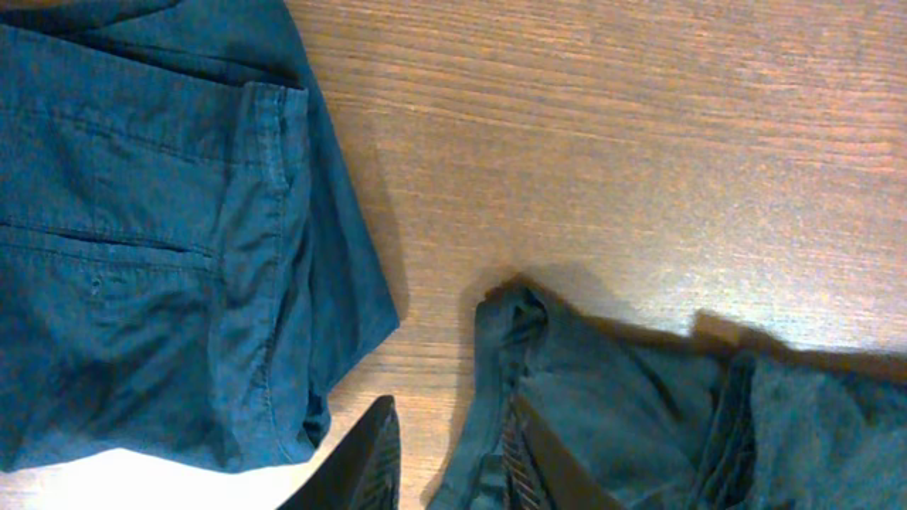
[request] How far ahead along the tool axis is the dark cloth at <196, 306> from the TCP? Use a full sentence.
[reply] The dark cloth at <196, 306> lies ahead of the gripper tips, along the gripper axis, by 156 millimeters.
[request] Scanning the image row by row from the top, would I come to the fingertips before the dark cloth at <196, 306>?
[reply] No.
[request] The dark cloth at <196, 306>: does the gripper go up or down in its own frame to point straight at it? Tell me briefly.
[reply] It's down.
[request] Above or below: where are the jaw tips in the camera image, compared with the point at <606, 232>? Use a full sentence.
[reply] In the camera image, the jaw tips are below the point at <606, 232>.
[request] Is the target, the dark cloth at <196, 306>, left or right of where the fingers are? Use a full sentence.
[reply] For alignment with the dark cloth at <196, 306>, the direction of travel is left.
